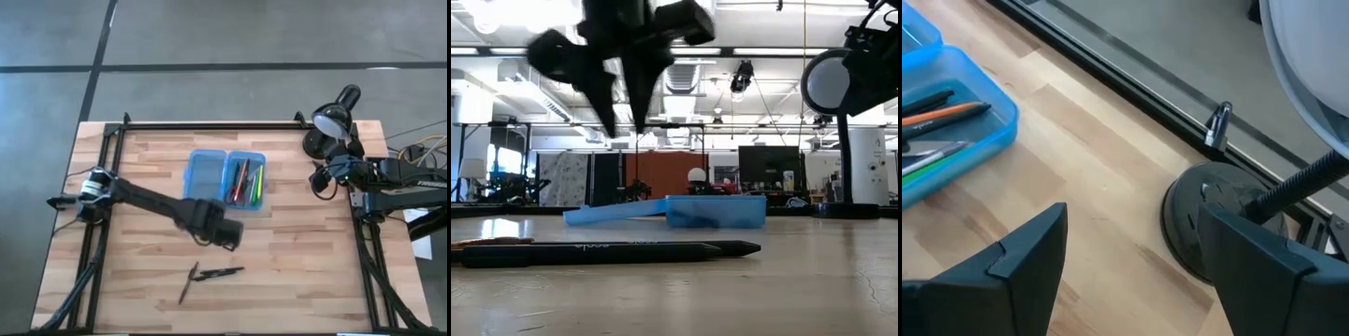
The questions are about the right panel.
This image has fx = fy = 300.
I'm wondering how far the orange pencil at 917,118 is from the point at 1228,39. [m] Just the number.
2.411
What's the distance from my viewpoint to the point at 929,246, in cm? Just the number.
24.7
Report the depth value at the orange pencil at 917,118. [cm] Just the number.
28.9
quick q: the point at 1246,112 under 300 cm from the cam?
yep
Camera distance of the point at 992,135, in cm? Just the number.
28.1
